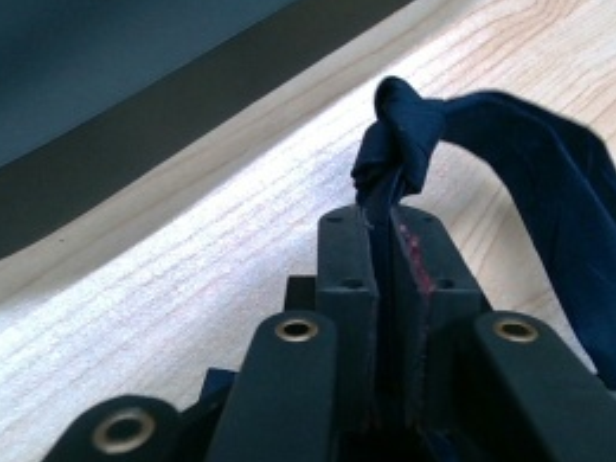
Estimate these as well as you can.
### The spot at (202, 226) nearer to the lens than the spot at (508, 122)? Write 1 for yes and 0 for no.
0

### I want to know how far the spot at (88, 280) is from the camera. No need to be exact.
12 cm

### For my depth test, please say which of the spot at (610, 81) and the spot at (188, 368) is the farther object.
the spot at (610, 81)

